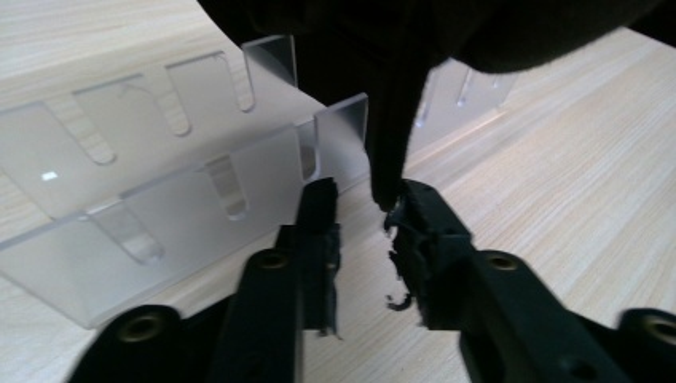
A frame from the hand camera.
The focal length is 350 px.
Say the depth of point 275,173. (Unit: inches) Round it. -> Approximately 6 in.
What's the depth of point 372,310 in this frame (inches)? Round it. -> I'd say 7 in.
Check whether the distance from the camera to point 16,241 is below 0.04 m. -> No
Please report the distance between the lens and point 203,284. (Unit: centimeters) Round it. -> The depth is 17 cm.
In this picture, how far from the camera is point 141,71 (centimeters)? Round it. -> Roughly 27 cm.
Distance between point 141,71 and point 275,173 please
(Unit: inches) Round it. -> Roughly 8 in in a straight line.
